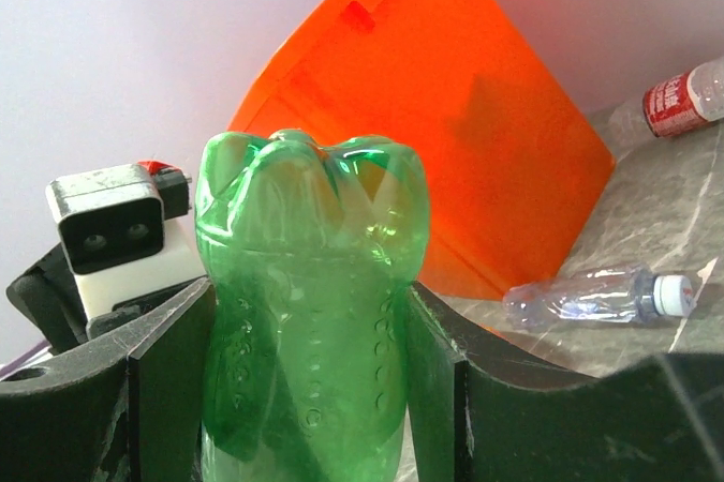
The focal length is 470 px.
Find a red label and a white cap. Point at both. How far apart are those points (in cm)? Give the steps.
Red label: at (673, 117), depth ≈ 48.7 cm
White cap: at (673, 291), depth ≈ 35.3 cm
Offset in the image plane ≈ 19.5 cm
Depth offset = 48.7 - 35.3 = 13.4 cm
Straight-line distance = √(offset in the image plane² + depth offset²) = √(19.5² + 13.4²) = 23.7 cm
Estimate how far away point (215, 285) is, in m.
0.134
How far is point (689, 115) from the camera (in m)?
0.476
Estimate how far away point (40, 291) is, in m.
0.258
